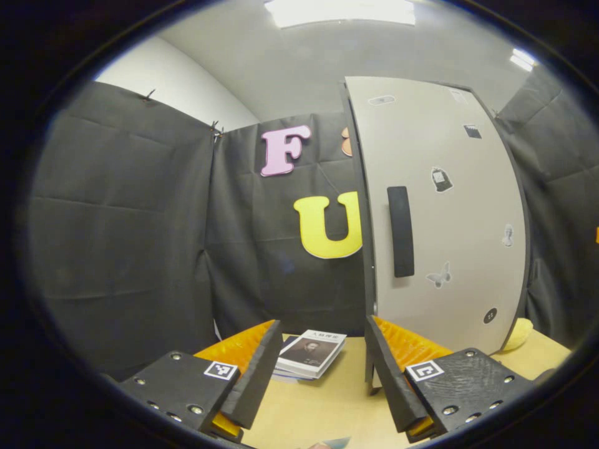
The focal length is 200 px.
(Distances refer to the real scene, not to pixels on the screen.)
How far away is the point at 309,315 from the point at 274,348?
0.524ft

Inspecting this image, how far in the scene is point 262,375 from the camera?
0.071m

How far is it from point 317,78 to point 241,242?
85.1cm

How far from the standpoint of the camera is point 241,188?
0.309 metres

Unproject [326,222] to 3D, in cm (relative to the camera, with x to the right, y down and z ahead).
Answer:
(3.5, -0.2, 26.1)

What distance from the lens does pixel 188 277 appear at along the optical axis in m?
0.255

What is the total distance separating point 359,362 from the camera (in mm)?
164

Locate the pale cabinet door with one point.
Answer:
(455, 206)

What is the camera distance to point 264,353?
0.274ft

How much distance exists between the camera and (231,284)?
0.280 metres

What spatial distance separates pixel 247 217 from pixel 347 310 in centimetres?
20.7

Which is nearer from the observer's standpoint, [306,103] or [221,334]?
[221,334]

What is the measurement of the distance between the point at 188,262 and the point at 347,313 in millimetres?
242

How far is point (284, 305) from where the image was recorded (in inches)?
10.18

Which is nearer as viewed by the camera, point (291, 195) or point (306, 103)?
point (291, 195)

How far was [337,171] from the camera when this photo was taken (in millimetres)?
279

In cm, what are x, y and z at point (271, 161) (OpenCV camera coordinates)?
(-4.8, -11.5, 30.7)
